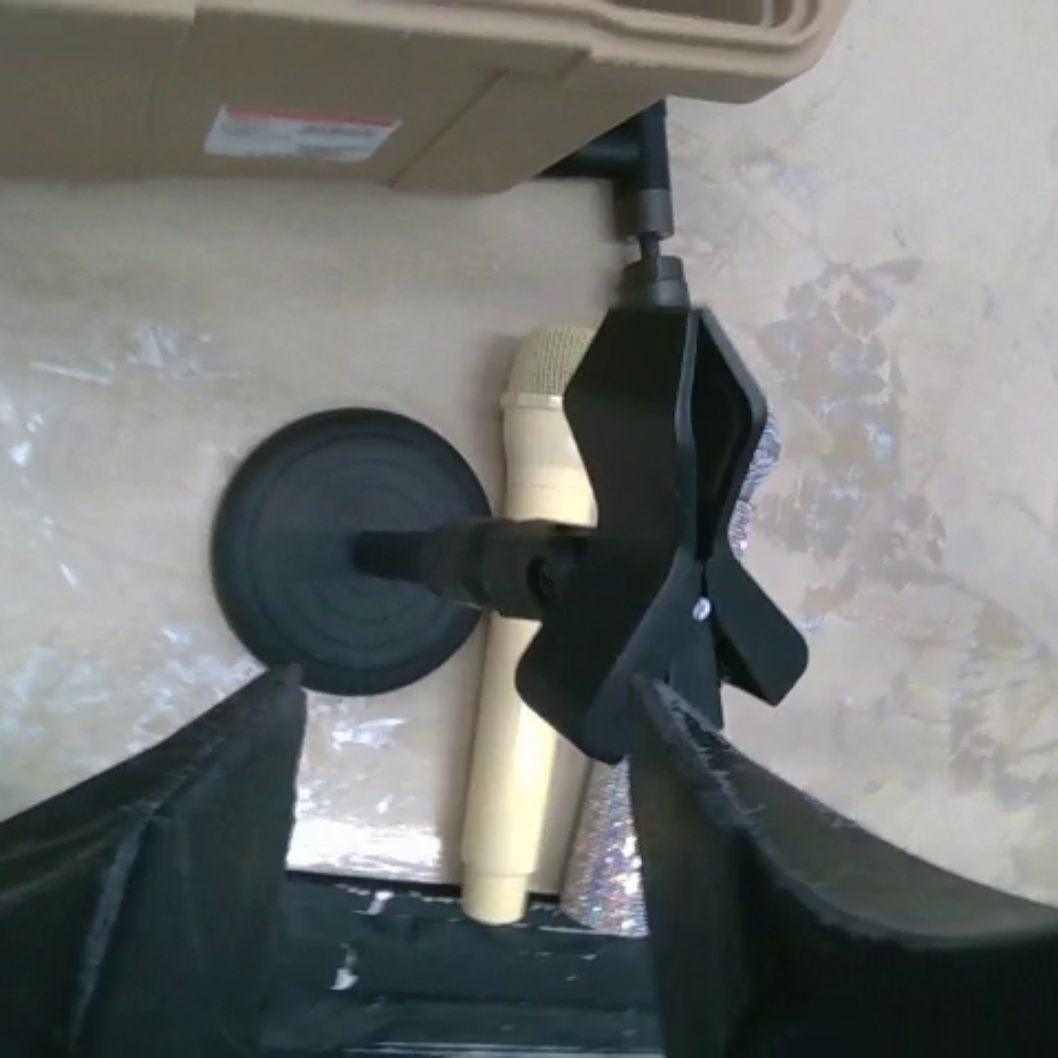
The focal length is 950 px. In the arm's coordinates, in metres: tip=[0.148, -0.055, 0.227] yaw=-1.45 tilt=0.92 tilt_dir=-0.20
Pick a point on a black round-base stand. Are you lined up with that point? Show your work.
Black round-base stand: pixel (355, 472)
Spot straight below the gripper: (258, 611)
Gap right in the picture ≈ 0.034 m
Gap up in the picture ≈ 0.051 m
Picture right, in the arm's axes = (cos(yaw), sin(yaw)) = (cos(-1.45), sin(-1.45)) = (0.121, -0.993)
Picture up, in the arm's axes = (-sin(yaw), cos(yaw)) = (0.993, 0.121)
Move = gap right × picture right + gap up × picture up = 0.034 × (0.121, -0.993) + 0.051 × (0.993, 0.121) = (0.055, -0.028) m
Target = tip + move = (0.148, -0.055) + (0.055, -0.028) = (0.203, -0.083) m
Length of the move = √(0.055² + (-0.028)²) = 0.062 m
Lined up (within 0.02 m)? 0.062 ≥ 0.02, so no
